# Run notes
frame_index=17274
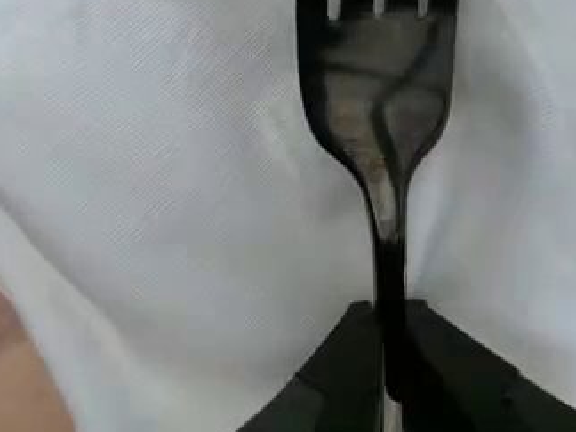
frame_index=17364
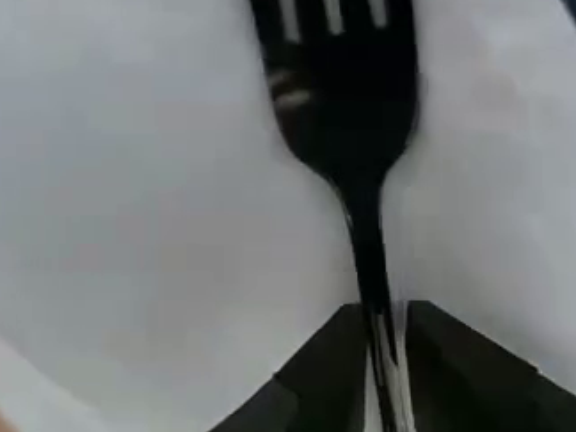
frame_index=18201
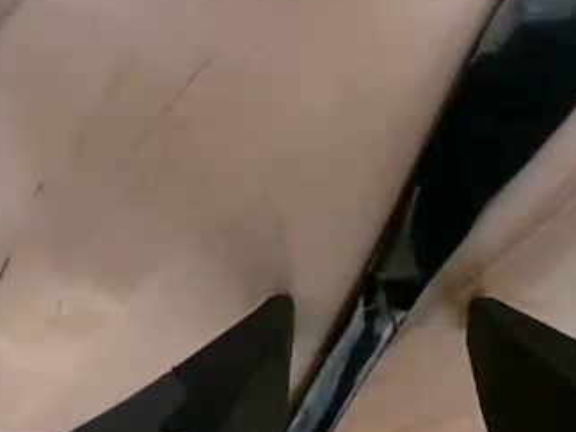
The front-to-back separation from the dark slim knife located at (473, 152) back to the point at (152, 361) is 0.021 meters.
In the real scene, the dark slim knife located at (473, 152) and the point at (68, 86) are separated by 0.062 meters, point to point.
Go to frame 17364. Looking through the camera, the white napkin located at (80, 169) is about 0.108 meters away.
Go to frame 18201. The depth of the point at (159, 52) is 0.084 meters.
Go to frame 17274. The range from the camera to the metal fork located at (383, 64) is 0.109 meters.
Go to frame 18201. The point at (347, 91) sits 0.086 meters from the camera.
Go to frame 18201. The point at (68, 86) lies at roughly 0.087 meters from the camera.
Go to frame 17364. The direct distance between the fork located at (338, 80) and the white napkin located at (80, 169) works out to 0.050 meters.
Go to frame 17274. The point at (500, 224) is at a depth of 0.130 meters.
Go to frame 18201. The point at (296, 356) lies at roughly 0.110 meters from the camera.
